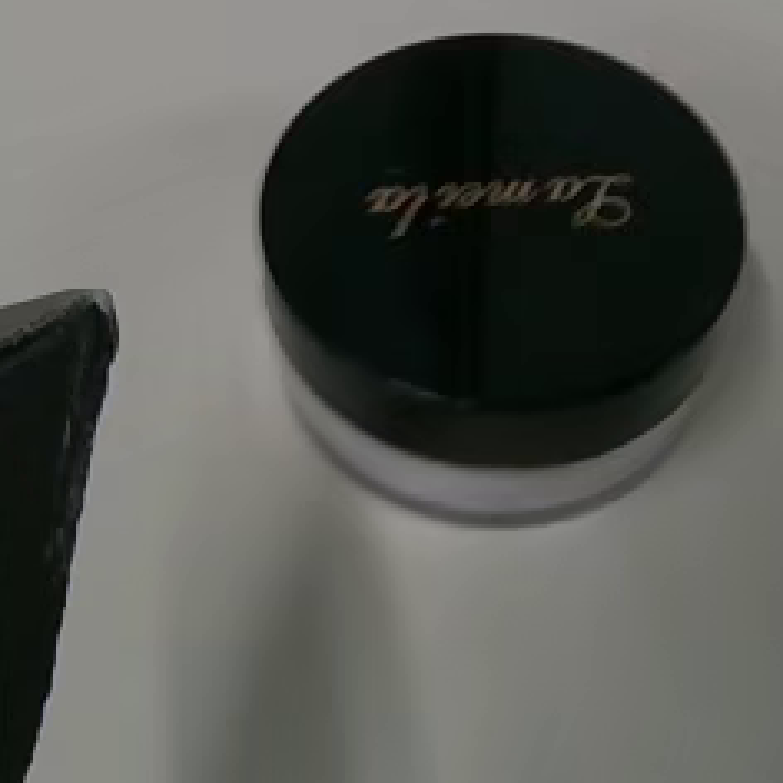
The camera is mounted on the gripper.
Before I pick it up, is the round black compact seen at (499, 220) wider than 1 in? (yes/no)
Yes.

